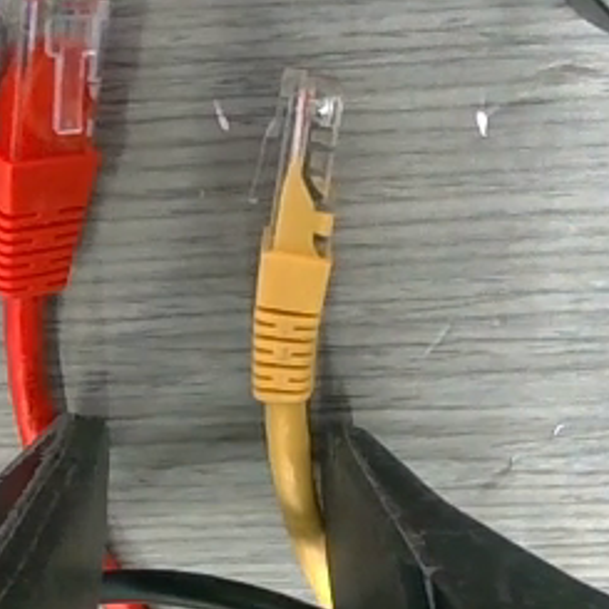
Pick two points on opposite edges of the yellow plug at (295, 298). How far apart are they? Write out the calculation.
Physical span ≈ 6.8 cm
Endpoints: (290, 534), (301, 70)
Span in the image = √((301 − 290)² + (534 − 70)²) = 464 px
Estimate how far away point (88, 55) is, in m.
0.118
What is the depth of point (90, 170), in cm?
12.7
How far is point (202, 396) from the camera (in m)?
0.150
